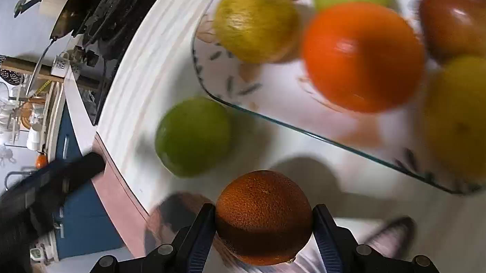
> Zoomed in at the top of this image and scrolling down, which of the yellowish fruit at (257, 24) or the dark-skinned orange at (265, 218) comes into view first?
the yellowish fruit
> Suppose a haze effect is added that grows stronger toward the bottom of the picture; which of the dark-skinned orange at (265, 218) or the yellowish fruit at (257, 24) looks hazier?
the dark-skinned orange
